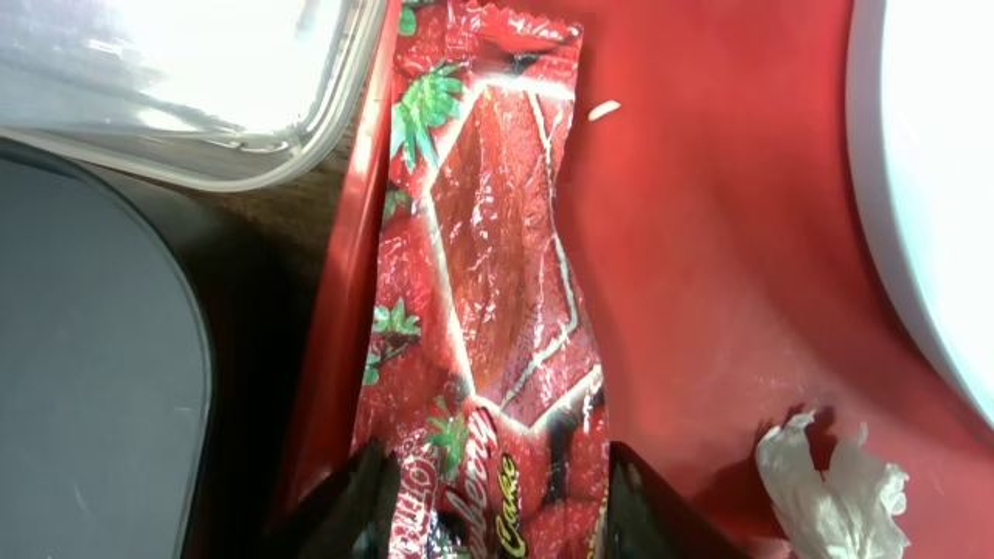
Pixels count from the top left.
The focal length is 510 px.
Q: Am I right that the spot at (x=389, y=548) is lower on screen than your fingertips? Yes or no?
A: Yes
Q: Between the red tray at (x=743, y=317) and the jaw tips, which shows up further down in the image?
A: The jaw tips
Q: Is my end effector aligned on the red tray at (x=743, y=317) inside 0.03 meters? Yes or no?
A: No
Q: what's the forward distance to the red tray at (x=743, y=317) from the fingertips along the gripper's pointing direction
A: 1.6 centimeters
